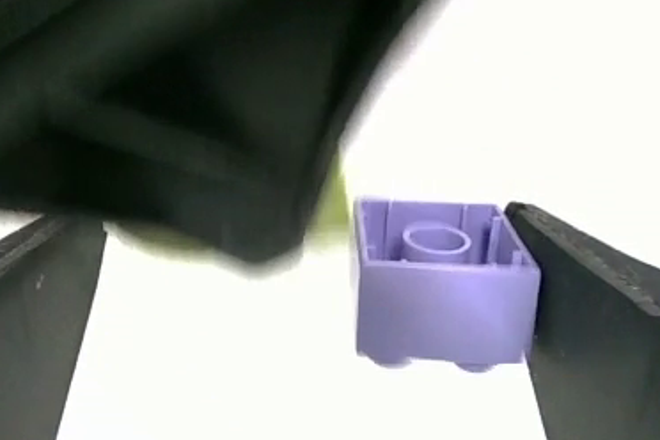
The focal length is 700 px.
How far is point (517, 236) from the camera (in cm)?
12.9
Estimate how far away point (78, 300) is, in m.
0.137
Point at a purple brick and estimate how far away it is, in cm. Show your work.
Pixel: (447, 281)
Edge pixels: (356, 281), (538, 289)
Span in pixels = sqrt((538 - 356)^2 + (289 - 281)^2) = 182 px
Actual span ≈ 3.2 cm
Depth = focal length * actual span / span in pixels = 700 * 3.2 / 182 = 12.3 cm
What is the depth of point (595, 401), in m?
0.100
